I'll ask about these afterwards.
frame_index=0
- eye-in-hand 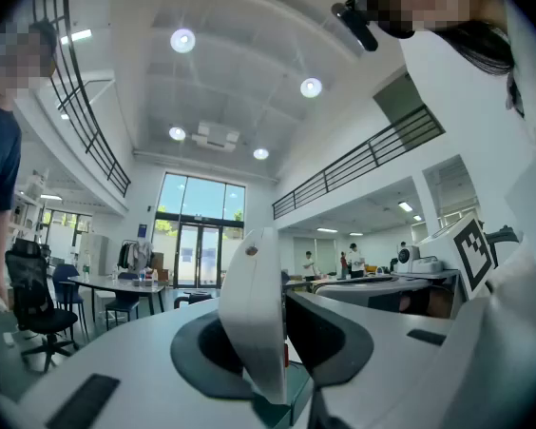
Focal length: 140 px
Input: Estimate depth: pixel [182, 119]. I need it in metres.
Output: 3.88 metres
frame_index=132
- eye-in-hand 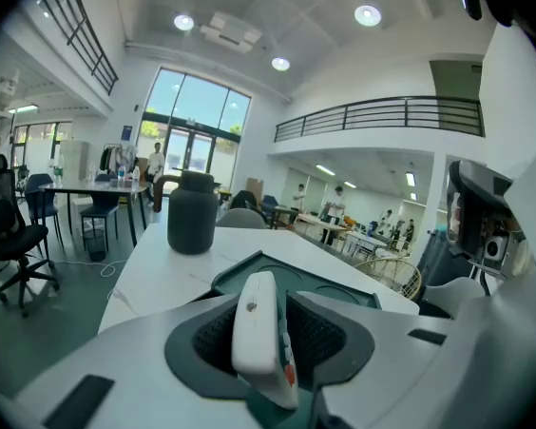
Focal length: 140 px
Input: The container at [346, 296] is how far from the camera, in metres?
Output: 0.21 metres
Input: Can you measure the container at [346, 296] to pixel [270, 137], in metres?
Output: 5.46 metres
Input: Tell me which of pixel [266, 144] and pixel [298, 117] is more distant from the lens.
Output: pixel [266, 144]
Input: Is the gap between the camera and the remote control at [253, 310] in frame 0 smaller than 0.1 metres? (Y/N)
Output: Y
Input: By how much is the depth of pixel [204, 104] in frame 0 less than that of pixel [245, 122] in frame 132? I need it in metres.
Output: 0.79 metres
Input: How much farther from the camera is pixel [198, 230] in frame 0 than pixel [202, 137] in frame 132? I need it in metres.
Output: 0.68 metres
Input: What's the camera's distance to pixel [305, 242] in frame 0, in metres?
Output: 5.70 metres
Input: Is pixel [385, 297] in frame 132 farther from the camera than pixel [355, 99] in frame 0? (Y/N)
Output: N
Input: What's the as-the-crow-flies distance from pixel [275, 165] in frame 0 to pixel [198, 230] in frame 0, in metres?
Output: 4.10 metres
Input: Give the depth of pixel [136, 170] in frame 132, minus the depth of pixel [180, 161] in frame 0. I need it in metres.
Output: -3.60 metres
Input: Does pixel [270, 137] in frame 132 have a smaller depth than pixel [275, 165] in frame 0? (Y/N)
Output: Y
